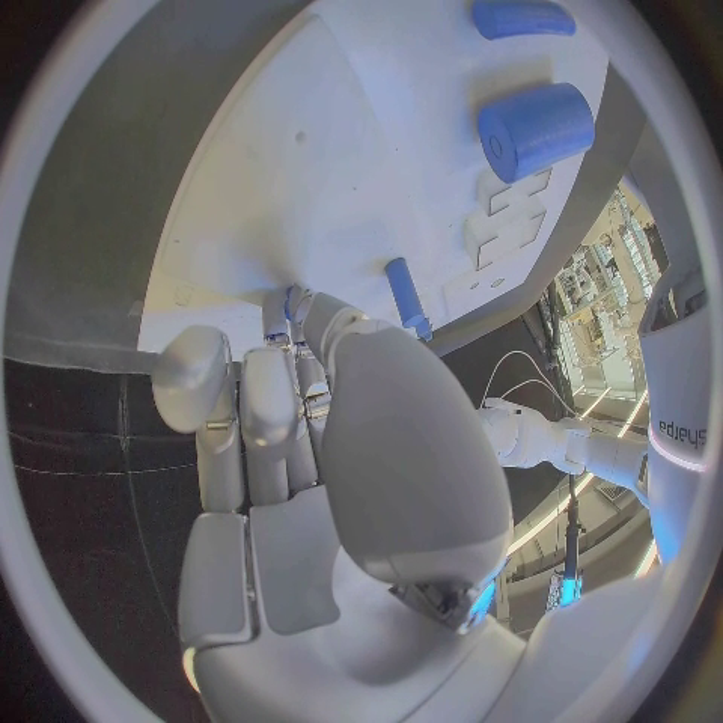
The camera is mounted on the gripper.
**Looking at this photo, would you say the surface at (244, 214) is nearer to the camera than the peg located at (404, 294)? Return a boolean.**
True

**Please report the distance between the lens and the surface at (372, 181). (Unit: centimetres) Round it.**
9 centimetres

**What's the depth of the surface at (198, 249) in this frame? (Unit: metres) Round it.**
0.08 metres

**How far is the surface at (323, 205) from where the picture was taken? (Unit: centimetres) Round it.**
9 centimetres

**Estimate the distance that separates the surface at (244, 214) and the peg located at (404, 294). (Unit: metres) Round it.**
0.10 metres

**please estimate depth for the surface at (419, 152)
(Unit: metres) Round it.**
0.08 metres

